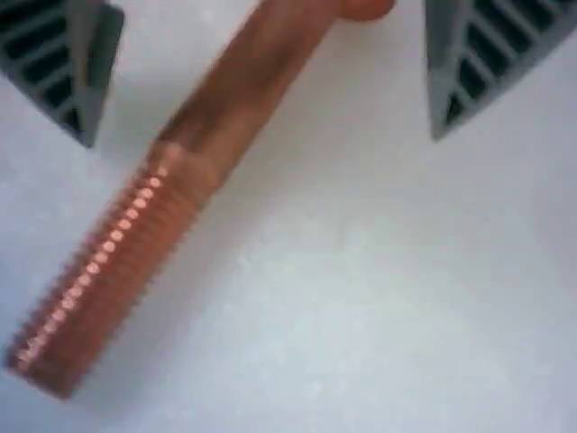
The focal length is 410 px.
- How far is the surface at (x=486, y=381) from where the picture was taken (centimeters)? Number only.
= 16.6
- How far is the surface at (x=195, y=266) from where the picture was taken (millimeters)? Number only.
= 135
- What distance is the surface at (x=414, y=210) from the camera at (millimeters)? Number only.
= 131
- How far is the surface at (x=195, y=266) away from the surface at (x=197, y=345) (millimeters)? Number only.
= 35
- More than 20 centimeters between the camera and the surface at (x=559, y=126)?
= No
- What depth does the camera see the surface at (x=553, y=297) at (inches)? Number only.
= 5.9
